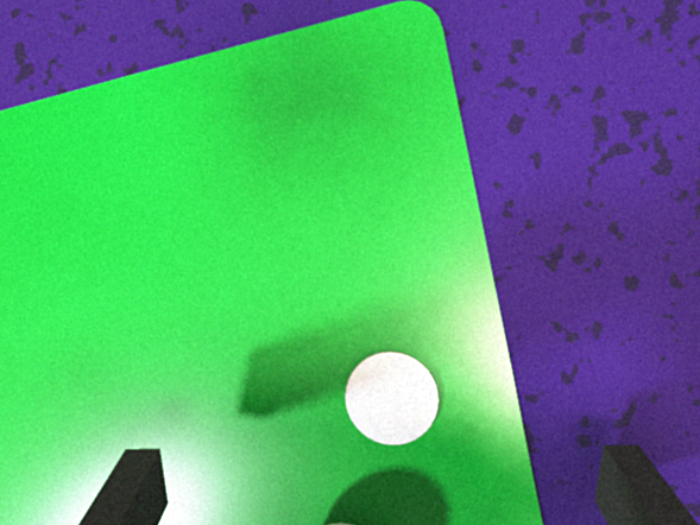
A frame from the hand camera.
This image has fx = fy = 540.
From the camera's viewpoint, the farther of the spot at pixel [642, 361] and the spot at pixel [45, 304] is the spot at pixel [45, 304].
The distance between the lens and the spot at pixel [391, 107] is 126 millimetres.
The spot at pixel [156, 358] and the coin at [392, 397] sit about 61 millimetres from each other.
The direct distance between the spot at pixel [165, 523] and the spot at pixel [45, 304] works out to 65 millimetres.
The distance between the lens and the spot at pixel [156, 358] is 138 millimetres.
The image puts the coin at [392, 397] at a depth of 126 millimetres.
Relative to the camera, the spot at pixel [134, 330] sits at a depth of 139 millimetres.
